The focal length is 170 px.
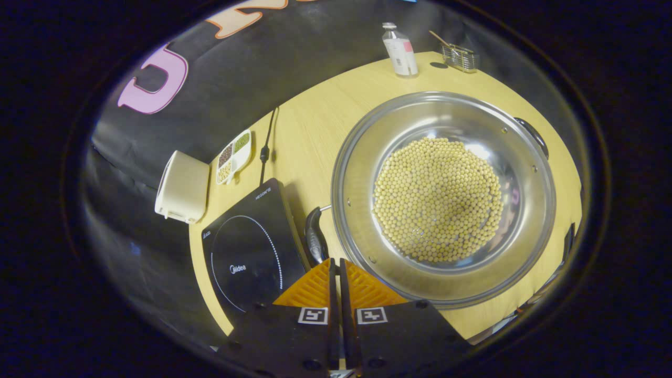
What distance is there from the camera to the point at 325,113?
1.094 ft

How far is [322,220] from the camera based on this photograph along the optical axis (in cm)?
24.5

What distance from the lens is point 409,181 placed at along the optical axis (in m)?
0.214

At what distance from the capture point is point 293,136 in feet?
1.122

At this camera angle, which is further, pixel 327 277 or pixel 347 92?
pixel 347 92

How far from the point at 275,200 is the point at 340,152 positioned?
12.0 centimetres

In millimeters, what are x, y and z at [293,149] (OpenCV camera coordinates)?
(-89, -100, 325)

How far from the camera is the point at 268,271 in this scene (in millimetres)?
195

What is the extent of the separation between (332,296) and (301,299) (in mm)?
18

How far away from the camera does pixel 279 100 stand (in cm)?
40.1

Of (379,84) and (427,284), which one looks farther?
(379,84)

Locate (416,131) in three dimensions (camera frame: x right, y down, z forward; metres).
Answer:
(0.120, -0.105, 0.217)

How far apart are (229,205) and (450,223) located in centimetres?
44.4

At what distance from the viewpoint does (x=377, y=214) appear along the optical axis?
0.703 ft

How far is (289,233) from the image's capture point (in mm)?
205

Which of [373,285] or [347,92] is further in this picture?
[347,92]

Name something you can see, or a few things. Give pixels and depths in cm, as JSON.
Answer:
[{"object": "induction cooktop", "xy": [252, 247], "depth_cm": 21.7}, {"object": "desk", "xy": [310, 123], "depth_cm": 33.8}]

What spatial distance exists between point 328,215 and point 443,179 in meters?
0.175
